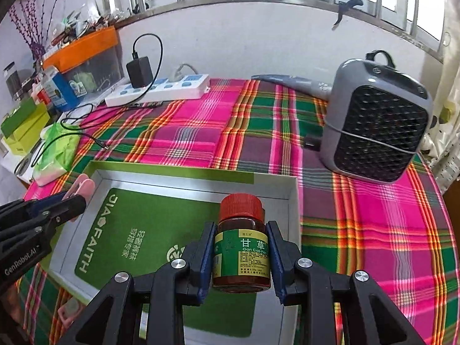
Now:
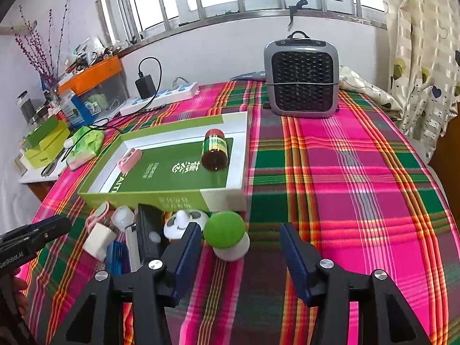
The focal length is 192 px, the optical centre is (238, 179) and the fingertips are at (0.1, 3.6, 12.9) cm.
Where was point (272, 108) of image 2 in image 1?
[323, 157]
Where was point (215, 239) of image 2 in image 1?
out of view
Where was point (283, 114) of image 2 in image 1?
[336, 172]
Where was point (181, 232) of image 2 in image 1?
out of view
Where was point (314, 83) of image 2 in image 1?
[395, 147]
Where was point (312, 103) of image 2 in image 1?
[382, 170]
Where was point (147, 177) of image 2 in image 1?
[129, 256]
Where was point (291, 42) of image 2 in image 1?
[384, 73]
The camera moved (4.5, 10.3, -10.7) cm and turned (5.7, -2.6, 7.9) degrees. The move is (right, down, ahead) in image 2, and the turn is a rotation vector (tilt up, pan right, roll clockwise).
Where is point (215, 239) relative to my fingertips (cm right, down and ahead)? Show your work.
In image 1: out of view, so can't triangulate
Estimated depth ≈ 13.8 cm
Right of the camera ≈ -1.7 cm
Down from the camera ≈ 4.5 cm
From the fingertips = (right, down, depth) - fingertips = (-1.7, 4.5, 13.8) - (0.1, 3.6, 12.9) = (-1.8, 0.9, 0.9) cm
Would closing now pinch that exact spot? maybe
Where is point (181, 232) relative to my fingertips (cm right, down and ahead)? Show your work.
In image 1: out of view, so can't triangulate
Estimated depth ≈ 15.7 cm
Right of the camera ≈ -5.0 cm
Down from the camera ≈ 4.7 cm
From the fingertips = (right, down, depth) - fingertips = (-5.0, 4.7, 15.7) - (0.1, 3.6, 12.9) = (-5.1, 1.1, 2.8) cm
Would closing now pinch that exact spot? no
